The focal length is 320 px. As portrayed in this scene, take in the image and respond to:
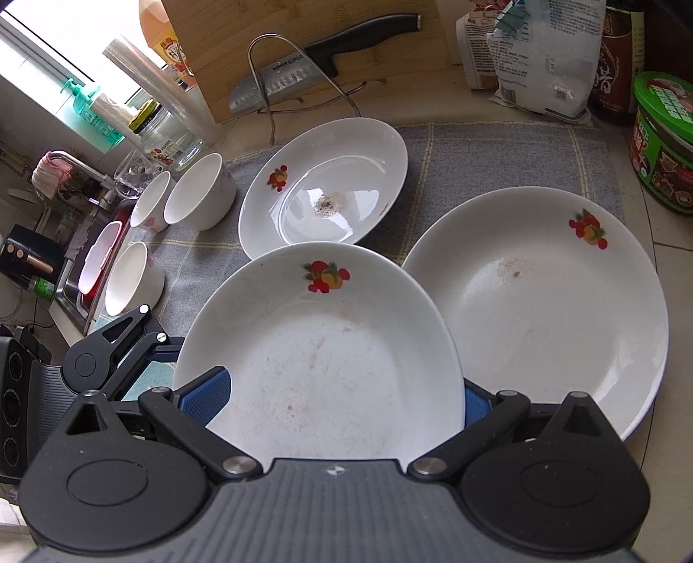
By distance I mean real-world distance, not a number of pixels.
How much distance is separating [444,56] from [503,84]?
2.46 inches

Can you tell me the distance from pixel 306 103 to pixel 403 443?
46.3 centimetres

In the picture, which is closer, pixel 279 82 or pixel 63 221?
pixel 279 82

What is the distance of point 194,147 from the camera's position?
0.540 metres

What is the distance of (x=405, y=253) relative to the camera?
24.3cm

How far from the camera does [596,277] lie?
0.163 m

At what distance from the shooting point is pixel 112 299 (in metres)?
0.388

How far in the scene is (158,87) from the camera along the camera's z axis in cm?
40.7

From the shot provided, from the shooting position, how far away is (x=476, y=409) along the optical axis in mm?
97

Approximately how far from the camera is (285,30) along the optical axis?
27.0cm

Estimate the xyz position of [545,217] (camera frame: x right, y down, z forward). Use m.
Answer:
(0.141, -0.052, 0.182)

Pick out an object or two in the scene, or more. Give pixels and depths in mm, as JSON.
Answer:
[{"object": "grey checked cloth", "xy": [497, 160], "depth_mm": 236}]

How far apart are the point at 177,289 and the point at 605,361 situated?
44.4 cm

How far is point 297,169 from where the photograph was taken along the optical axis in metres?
0.336

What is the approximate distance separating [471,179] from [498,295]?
0.351 ft

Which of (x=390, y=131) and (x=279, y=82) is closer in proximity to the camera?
(x=390, y=131)

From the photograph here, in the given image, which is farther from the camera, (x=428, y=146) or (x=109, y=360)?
(x=428, y=146)

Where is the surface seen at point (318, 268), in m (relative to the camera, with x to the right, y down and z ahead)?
(-0.009, -0.013, 0.160)
